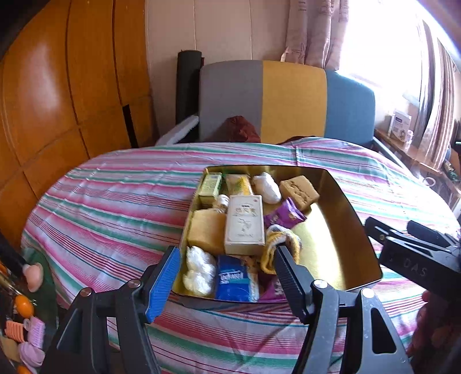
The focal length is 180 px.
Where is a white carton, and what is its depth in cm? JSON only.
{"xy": [245, 221], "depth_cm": 24.8}
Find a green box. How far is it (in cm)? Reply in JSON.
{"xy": [211, 187], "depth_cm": 34.3}
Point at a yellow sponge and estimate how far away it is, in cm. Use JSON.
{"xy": [206, 230], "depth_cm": 25.9}
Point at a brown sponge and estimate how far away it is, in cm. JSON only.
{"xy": [300, 191], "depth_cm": 31.9}
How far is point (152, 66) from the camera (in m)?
1.018
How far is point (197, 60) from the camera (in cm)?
89.8
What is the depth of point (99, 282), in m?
0.218
